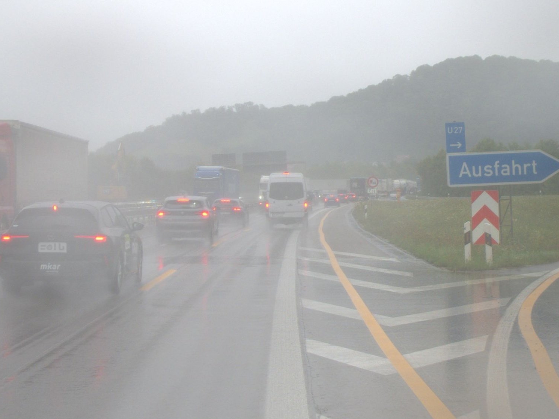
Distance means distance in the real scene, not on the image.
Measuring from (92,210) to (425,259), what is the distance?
12450 millimetres

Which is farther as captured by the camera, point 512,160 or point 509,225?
point 512,160

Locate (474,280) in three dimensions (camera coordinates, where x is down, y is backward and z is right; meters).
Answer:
(1.57, -28.49, 4.34)

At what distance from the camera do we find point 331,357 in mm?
28651

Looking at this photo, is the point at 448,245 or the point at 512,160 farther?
the point at 512,160

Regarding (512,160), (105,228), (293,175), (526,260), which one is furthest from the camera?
(293,175)

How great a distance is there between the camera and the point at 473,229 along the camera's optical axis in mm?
28517

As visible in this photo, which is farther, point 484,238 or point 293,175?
point 293,175

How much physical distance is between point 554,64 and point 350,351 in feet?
25.4

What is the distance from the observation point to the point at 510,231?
28385mm

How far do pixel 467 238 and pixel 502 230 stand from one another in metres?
0.78

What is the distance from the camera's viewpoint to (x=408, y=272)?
28.7 metres

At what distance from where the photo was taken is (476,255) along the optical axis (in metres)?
28.5

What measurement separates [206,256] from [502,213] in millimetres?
12705

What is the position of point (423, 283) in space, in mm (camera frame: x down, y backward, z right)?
(1653, -28626, 3230)

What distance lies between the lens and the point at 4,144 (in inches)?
1597

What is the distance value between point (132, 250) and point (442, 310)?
1097 centimetres

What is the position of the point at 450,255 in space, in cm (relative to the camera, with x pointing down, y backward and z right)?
(102, -2861, 384)

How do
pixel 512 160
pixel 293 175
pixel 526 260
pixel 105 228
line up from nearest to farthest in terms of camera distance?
pixel 105 228, pixel 526 260, pixel 512 160, pixel 293 175

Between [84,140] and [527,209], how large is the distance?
1346cm

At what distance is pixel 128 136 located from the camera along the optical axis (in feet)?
58.8

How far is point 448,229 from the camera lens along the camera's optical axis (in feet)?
93.9

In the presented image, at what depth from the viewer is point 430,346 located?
93.6 feet
